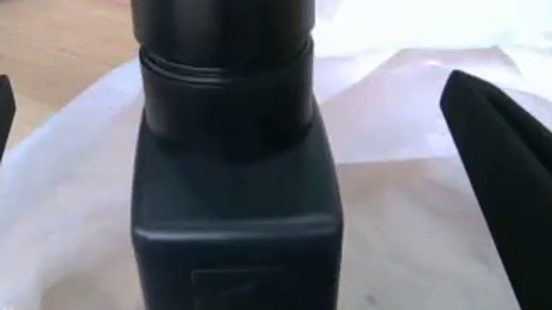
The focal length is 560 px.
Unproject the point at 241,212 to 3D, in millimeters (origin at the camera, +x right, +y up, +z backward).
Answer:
(-5, -8, -81)

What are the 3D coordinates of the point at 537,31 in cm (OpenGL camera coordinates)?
(9.7, 4.7, -22.3)

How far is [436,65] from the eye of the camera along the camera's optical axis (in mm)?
247

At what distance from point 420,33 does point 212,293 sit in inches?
7.33

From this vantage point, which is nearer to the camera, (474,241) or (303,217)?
(303,217)

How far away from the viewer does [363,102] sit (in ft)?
0.832

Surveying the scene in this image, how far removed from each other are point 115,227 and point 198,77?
120mm

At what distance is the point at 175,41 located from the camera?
0.077m

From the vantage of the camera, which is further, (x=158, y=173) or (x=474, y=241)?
(x=474, y=241)

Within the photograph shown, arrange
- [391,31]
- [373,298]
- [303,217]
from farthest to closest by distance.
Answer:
[391,31], [373,298], [303,217]

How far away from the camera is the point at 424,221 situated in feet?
0.770

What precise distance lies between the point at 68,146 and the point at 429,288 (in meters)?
0.135

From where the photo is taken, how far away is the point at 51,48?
1.205 feet

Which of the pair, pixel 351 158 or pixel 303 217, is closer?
pixel 303 217

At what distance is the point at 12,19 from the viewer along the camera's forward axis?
0.402m

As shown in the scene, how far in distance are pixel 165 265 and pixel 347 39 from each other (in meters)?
0.188

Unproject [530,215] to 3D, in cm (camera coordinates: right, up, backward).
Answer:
(4.1, -1.0, -9.8)

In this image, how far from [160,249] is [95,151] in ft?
0.338

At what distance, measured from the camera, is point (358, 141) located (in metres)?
0.255

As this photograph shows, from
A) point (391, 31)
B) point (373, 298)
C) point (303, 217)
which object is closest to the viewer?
point (303, 217)

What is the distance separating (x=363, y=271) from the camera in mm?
215

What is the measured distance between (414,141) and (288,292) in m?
0.181

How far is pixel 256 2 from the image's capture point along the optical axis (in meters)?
0.074
